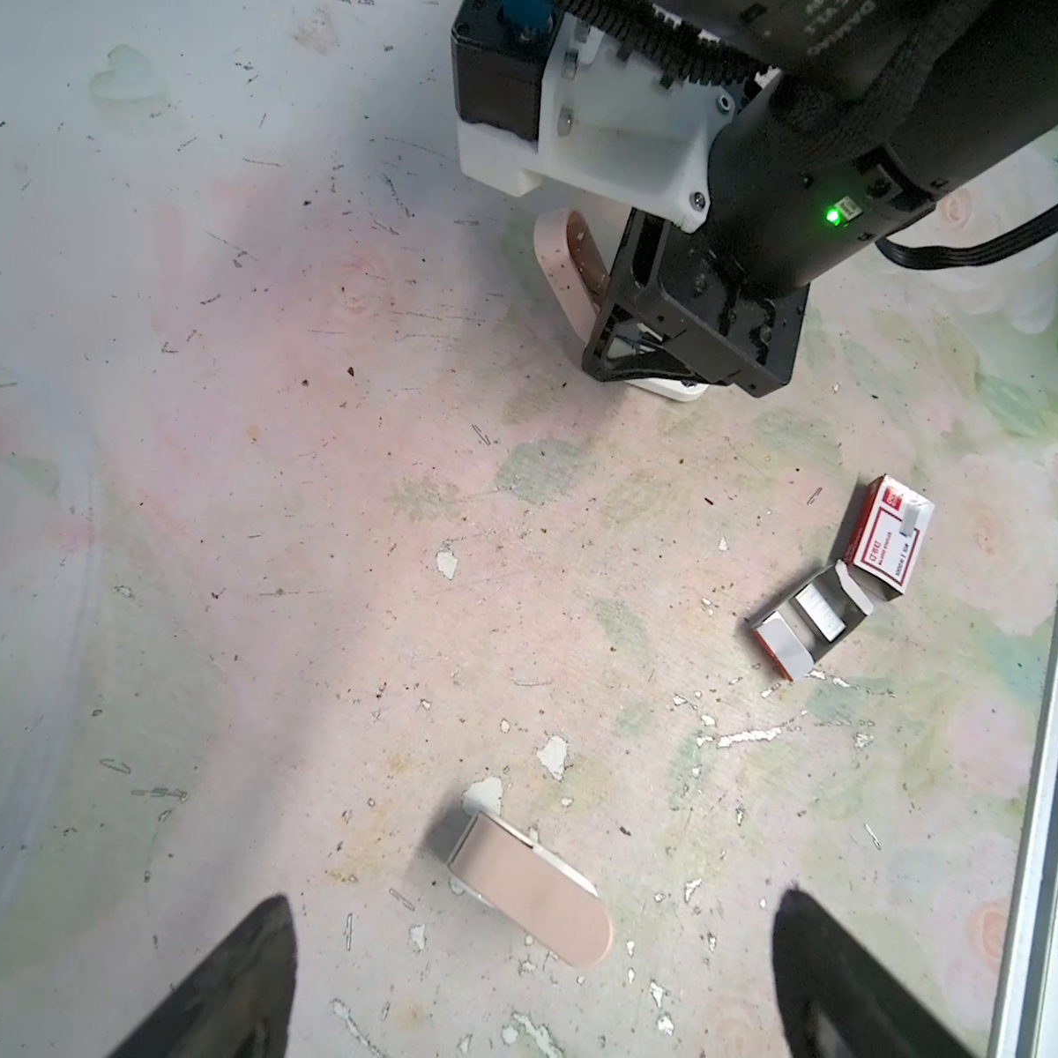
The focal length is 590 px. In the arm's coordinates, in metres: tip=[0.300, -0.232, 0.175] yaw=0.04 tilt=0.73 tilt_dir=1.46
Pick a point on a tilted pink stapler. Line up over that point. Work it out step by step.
Tilted pink stapler: at (568, 264)
Where the gripper would land: (475, 814)
Offset right in the image: about 0.033 m
Offset up in the image: about 0.211 m
Image right, in the arm's axes = (cos(yaw), sin(yaw)) = (cos(0.04), sin(0.04)) = (0.999, 0.040)
Image up, in the arm's axes = (-sin(yaw), cos(yaw)) = (-0.040, 0.999)
Move = offset right * image right + offset up * image up = 0.033 * (0.999, 0.040) + 0.211 * (-0.040, 0.999) = (0.025, 0.212) m
Goal = tip + move = (0.300, -0.232) + (0.025, 0.212) = (0.325, -0.020) m
Distance to move = sqrt(0.025^2 + 0.212^2) = 0.213 m
Lined up before the move (within 0.02 m)? 0.213 >= 0.02, so no
